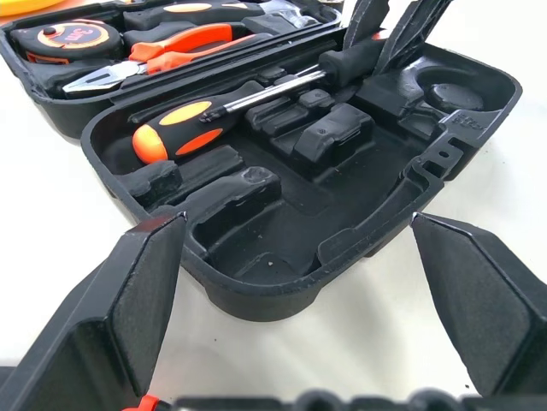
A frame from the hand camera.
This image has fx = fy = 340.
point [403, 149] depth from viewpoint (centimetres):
19.5
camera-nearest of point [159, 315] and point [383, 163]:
point [159, 315]
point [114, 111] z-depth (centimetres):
16.8
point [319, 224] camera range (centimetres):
15.6
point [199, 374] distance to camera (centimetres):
11.3
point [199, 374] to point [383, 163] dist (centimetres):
13.7
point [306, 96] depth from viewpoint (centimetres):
19.8
